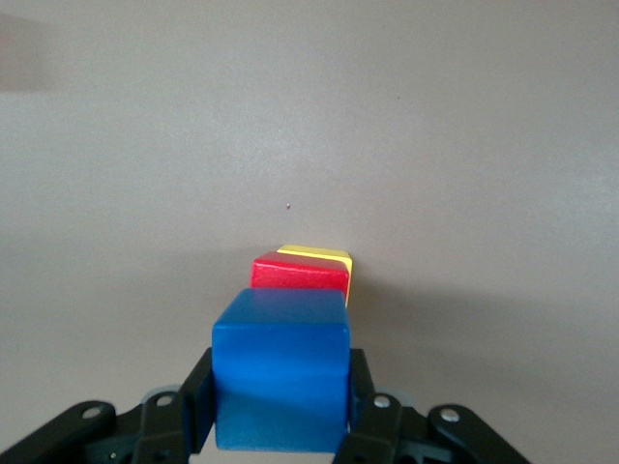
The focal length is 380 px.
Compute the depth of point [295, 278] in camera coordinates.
0.182 metres
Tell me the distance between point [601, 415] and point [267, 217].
0.293 metres
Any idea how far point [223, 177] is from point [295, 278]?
0.133 metres
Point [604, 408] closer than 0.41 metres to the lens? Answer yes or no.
Yes
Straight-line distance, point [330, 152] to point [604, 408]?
0.282 metres
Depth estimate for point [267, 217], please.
0.283 metres
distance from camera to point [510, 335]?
0.280 metres
